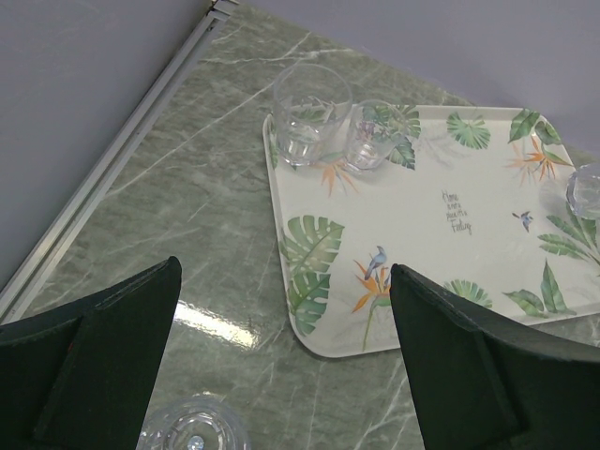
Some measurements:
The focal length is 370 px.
Q: If the gripper's shell got scuffed by the marble, which side, right or left in the camera's view, would the scuff most likely be on?
A: left
Q: Starting from the centre of the picture, which direction leads toward the marble, right or left?
A: left
